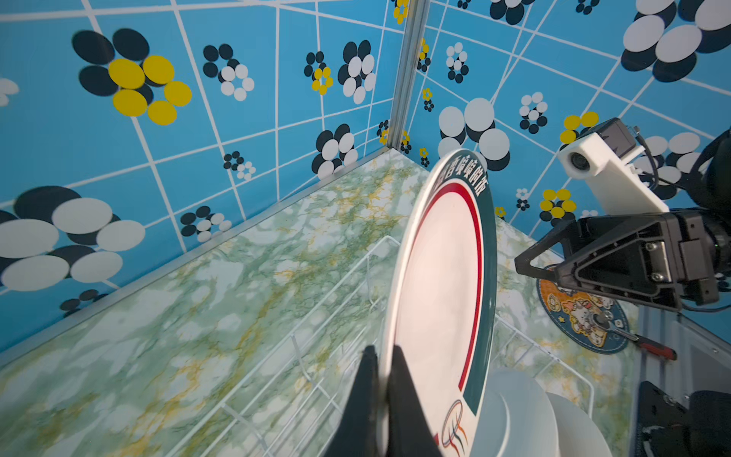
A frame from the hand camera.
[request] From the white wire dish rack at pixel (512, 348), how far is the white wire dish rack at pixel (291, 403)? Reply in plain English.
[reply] Going straight from the white wire dish rack at pixel (512, 348) to the white wire dish rack at pixel (291, 403) covers 0.370 m.
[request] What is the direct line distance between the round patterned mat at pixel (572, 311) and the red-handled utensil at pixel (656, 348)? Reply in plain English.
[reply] As the crow flies, the round patterned mat at pixel (572, 311) to the red-handled utensil at pixel (656, 348) is 0.142 m.
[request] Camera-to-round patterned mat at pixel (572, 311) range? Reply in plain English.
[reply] The camera sees the round patterned mat at pixel (572, 311) at a depth of 0.518 m.
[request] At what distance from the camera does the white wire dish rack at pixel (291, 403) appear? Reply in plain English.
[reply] The white wire dish rack at pixel (291, 403) lies at roughly 0.355 m from the camera.
